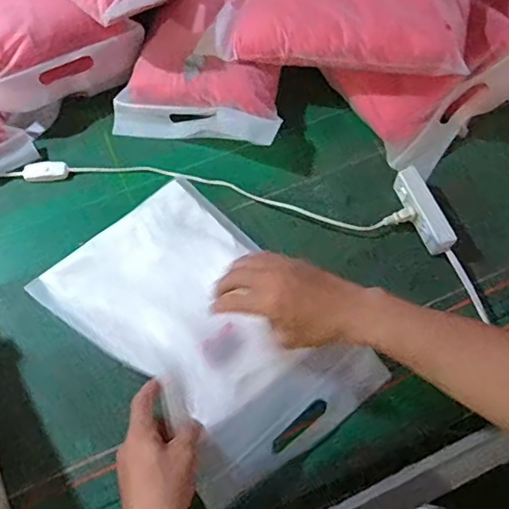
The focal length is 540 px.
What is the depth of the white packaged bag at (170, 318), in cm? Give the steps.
Opposite edges: (118, 220), (309, 450)
True size: about 33.7 cm
Size in the image = sqrt((309 - 118)^2 + (450 - 220)^2) = 299 px
Depth = focal length * true size / size in the image = 540 * 33.7 / 299 = 60.9 cm
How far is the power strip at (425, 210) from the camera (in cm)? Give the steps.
Opposite edges: (399, 171), (446, 251)
True size: about 11.6 cm
Size in the image = sqrt((446 - 399)^2 + (251 - 171)^2) = 93 px
Depth = focal length * true size / size in the image = 540 * 11.6 / 93 = 67.4 cm
